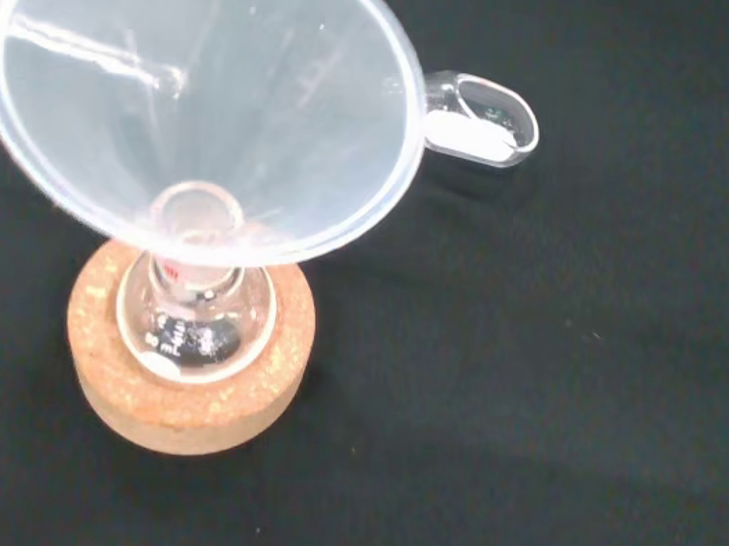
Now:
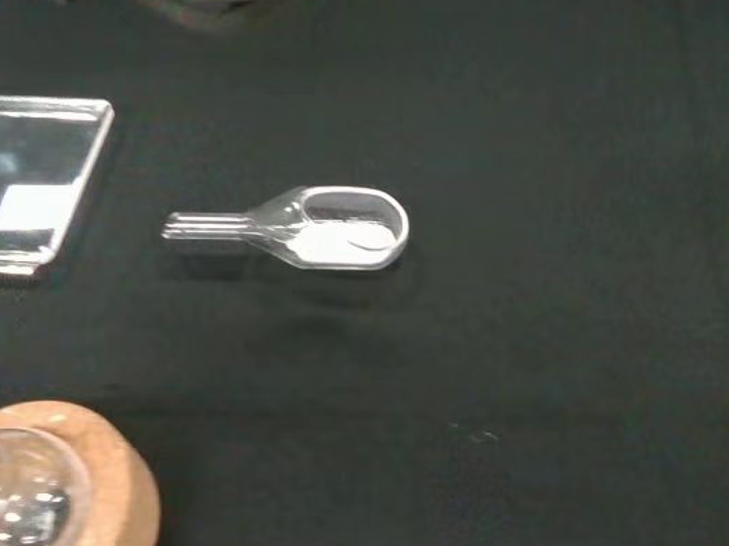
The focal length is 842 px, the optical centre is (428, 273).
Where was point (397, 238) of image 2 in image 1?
[524, 141]
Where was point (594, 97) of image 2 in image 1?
[686, 62]
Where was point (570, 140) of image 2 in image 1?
[666, 95]
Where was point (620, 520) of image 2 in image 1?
[700, 427]
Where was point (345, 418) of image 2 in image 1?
[472, 297]
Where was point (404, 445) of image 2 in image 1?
[525, 332]
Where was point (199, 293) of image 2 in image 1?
hidden
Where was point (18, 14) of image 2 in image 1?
out of view
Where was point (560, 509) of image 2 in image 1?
[654, 410]
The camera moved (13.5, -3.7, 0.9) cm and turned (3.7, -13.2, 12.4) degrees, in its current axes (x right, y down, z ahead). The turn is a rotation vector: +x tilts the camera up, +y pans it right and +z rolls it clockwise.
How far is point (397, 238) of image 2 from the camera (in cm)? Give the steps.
In image 1: (524, 141)
Lens distortion: small
Without the rotation = (524, 141) rotated by (-3.7, 13.2, -12.4) degrees = (699, 151)
Disparity in x = 699 - 397 = 302 px
Pixels from centre = 699 - 428 = 271 px
Depth = (focal length * move right - pixels from centre * move ahead) / disparity = (842 * 13.5 - 271 * 0.9) / 302 = (11367 - 243.9) / 302 = 11123.1 / 302 = 36.8 cm
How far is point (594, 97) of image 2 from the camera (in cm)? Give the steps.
In image 1: (686, 62)
Lens distortion: small
Without the rotation = (686, 62) rotated by (-3.7, 13.2, -12.4) degrees = (858, 25)
Disparity in x = 858 - 594 = 264 px
Pixels from centre = 858 - 428 = 430 px
Depth = (focal length * move right - pixels from centre * move ahead) / disparity = (842 * 13.5 - 430 * 0.9) / 264 = (11367 - 387) / 264 = 10980 / 264 = 41.6 cm
